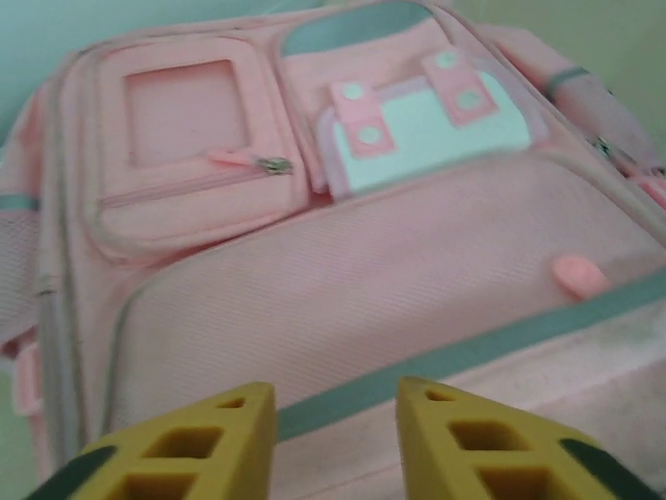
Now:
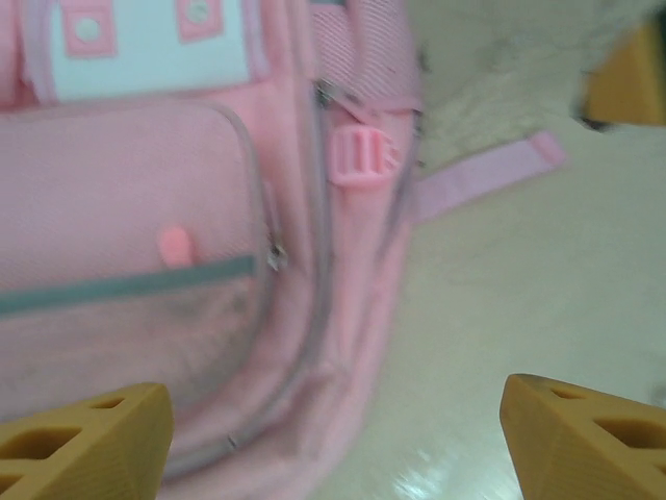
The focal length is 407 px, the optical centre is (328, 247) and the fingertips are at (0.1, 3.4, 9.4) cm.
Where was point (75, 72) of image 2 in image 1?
[364, 168]
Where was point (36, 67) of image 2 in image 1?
[332, 171]
